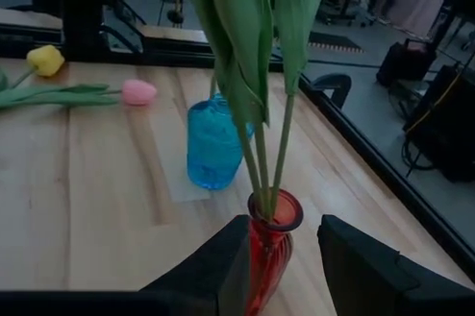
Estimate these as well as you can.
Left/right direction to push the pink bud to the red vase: right.
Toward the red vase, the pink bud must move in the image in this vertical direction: down.
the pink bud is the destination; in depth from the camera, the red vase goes farther
